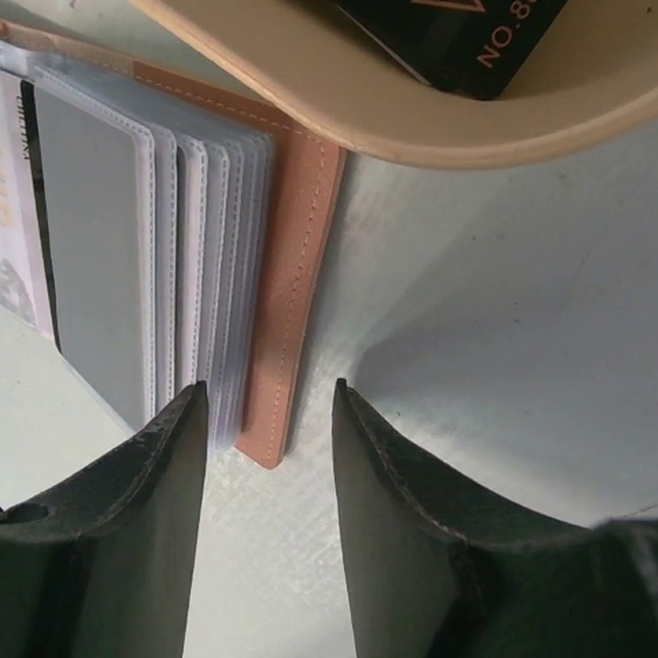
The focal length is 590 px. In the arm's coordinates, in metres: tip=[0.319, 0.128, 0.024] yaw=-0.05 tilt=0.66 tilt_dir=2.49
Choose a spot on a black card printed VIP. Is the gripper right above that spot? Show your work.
Black card printed VIP: pixel (461, 41)
Where the gripper would land: (285, 380)
Offset right in the image ≈ 0.038 m
Offset up in the image ≈ 0.084 m
Image right, in the arm's axes = (cos(yaw), sin(yaw)) = (cos(-0.05), sin(-0.05)) = (0.999, -0.050)
Image up, in the arm's axes = (-sin(yaw), cos(yaw)) = (0.050, 0.999)
Move = offset right × image right + offset up × image up = 0.038 × (0.999, -0.050) + 0.084 × (0.050, 0.999) = (0.042, 0.082) m
Goal = tip + move = (0.319, 0.128) + (0.042, 0.082) = (0.361, 0.210) m
Distance to move = √(0.042² + 0.082²) = 0.092 m
Lined up (within 0.02 m)? 0.092 ≥ 0.02, so no
